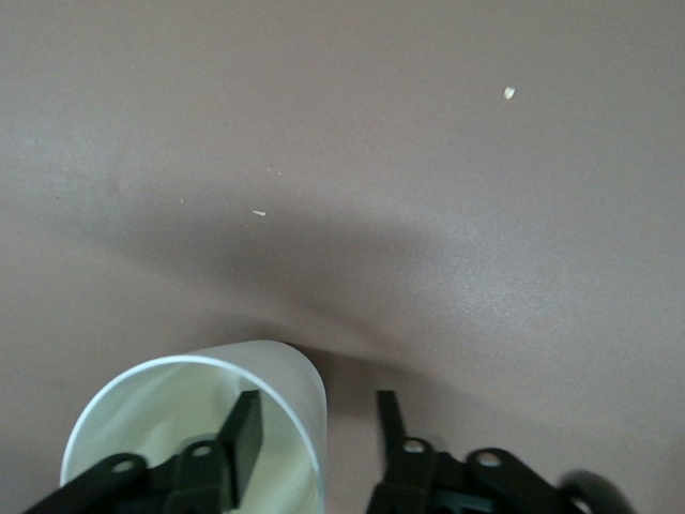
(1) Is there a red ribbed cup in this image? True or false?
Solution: false
(2) If I'm looking through this camera, how far away is point column 466, row 190, in metres?
Solution: 0.186
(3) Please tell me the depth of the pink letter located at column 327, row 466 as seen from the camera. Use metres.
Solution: can't see any pink letter
